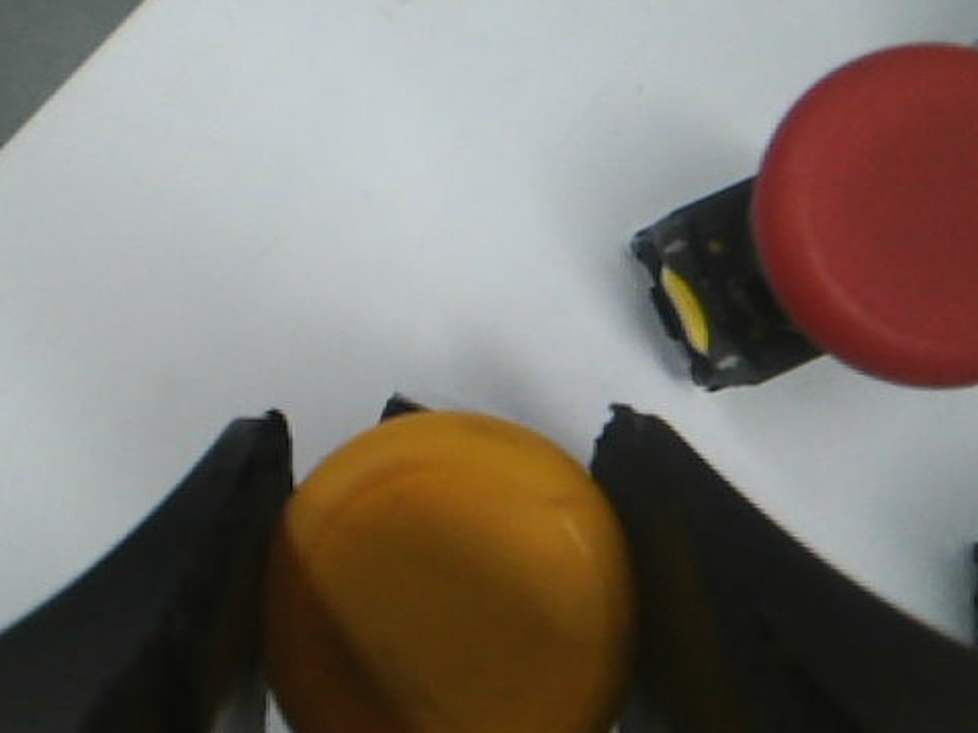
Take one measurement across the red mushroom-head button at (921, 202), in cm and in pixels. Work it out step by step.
Actual span ≈ 3.8 cm
Edges: (921, 44), (921, 385)
Span in pixels = 385 - 44 = 341 px
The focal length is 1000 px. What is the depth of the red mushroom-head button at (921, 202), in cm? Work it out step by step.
Distance from the camera = focal length * actual span / span in pixels = 1000 * 3.8 / 341 = 11.1 cm
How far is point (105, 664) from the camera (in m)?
0.069
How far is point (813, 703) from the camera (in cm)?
6.8
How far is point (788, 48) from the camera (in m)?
0.192
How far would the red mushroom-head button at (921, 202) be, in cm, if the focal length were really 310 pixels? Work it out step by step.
Distance from the camera = focal length * actual span / span in pixels = 310 * 3.8 / 341 = 3.5 cm
